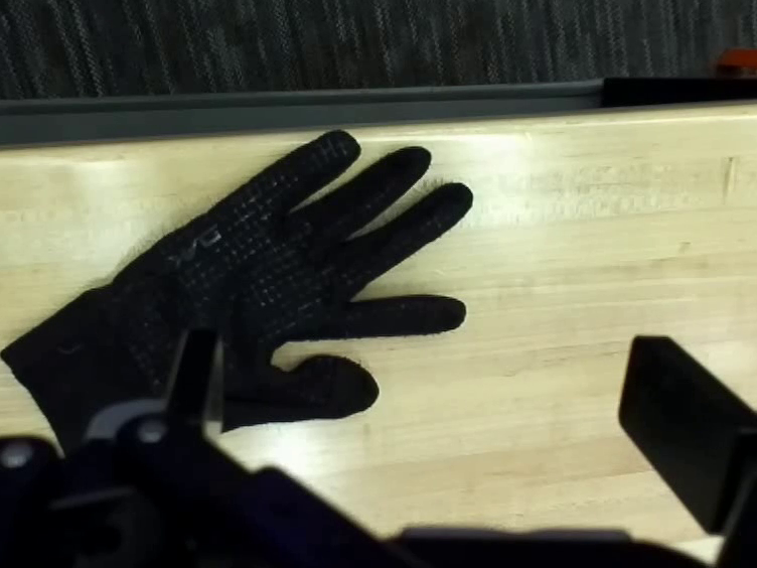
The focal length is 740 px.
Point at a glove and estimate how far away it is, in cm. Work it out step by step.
Position in the image: (256, 274)
Opposite edges: (198, 218), (332, 417)
Span in pixels = √((332 - 198)² + (417 - 218)²) = 240 px
Actual span ≈ 12.1 cm
Depth = focal length · actual span / span in pixels = 740 · 12.1 / 240 = 37.3 cm
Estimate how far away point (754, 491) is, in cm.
9.5
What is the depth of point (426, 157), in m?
0.35
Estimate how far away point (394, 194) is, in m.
0.35
